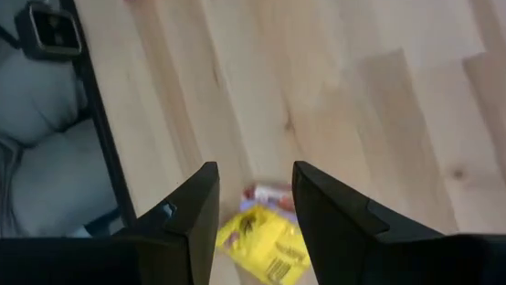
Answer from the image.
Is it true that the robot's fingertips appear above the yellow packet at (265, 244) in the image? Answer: Yes.
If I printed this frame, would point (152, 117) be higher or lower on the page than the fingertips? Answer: Higher.
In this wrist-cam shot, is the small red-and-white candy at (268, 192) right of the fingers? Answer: Yes.
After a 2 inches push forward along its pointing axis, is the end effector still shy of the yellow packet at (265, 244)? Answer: Yes.
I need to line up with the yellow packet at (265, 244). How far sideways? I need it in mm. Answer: Right: 14 millimetres.
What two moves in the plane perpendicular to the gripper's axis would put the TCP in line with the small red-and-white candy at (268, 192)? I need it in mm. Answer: Right: 17 millimetres, down: 78 millimetres.
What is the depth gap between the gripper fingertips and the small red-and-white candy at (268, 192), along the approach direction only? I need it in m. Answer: 0.112 metres.
